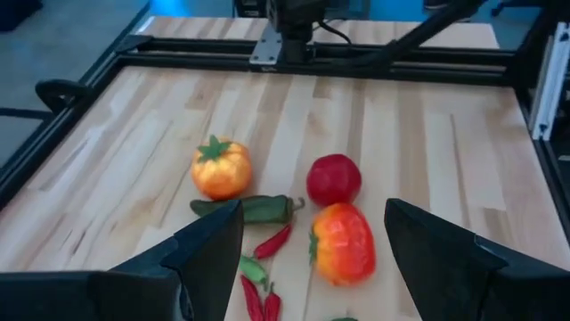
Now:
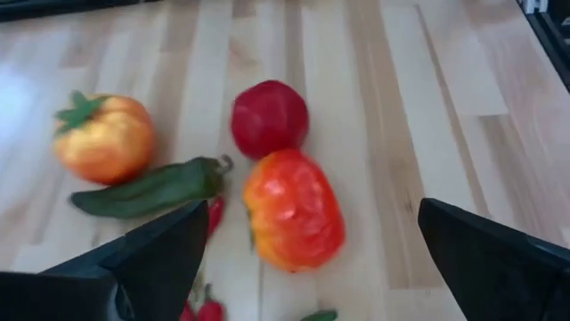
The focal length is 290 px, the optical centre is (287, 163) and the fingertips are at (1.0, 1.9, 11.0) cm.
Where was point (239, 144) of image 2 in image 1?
[310, 192]
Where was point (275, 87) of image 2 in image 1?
[343, 160]
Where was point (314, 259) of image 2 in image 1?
[354, 277]
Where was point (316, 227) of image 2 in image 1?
[359, 256]
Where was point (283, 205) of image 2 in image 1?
[341, 238]
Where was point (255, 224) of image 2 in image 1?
[320, 247]
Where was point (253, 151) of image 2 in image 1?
[320, 199]
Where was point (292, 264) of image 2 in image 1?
[339, 277]
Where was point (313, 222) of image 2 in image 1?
[358, 253]
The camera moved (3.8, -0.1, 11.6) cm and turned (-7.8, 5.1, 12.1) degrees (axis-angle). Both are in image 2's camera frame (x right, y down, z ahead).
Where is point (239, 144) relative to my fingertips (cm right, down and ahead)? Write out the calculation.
Match in image 1: (310, 192)
Lens distortion: small
With the camera's turn undone = (310, 192) rotated by (7.8, -5.1, -12.1) degrees = (286, 150)
Disparity in x = 286 − 239 = 47 px
Pixels from centre = 286 − 287 = -1 px
Depth = (focal length × move right − pixels from centre × move ahead) / disparity = (290 × 3.8 − (-1) × 11.6) / 47 = (1102 − (-11.6)) / 47 = 1113.6 / 47 = 23.7 cm
Right of the camera = (x − centre x) × depth / focal length = (239 − 287) × 23.7 / 290 = -3.9 cm
Down from the camera = (y − centre y) × depth / focal length = (144 − 163) × 23.7 / 290 = -1.6 cm
Offset = (right, down, depth) − fingertips = (-3.9, -1.6, 23.7) − (1.0, 1.9, 11.0) = (-4.9, -3.5, 12.7) cm
Would closing now pinch that exact spot? no
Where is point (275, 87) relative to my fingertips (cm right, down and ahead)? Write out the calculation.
Match in image 1: (343, 160)
Lens distortion: small
With the camera's turn undone = (343, 160) rotated by (7.8, -5.1, -12.1) degrees = (311, 112)
Disparity in x = 311 − 275 = 36 px
Pixels from centre = 311 − 287 = 24 px
Depth = (focal length × move right − pixels from centre × move ahead) / disparity = (290 × 3.8 − 24 × 11.6) / 36 = (1102 − 278.4) / 36 = 823.6 / 36 = 22.9 cm
Right of the camera = (x − centre x) × depth / focal length = (275 − 287) × 22.9 / 290 = -0.9 cm
Down from the camera = (y − centre y) × depth / focal length = (87 − 163) × 22.9 / 290 = -6.0 cm
Offset = (right, down, depth) − fingertips = (-0.9, -6.0, 22.9) − (1.0, 1.9, 11.0) = (-1.9, -7.9, 11.9) cm
Would closing now pinch that exact spot? no
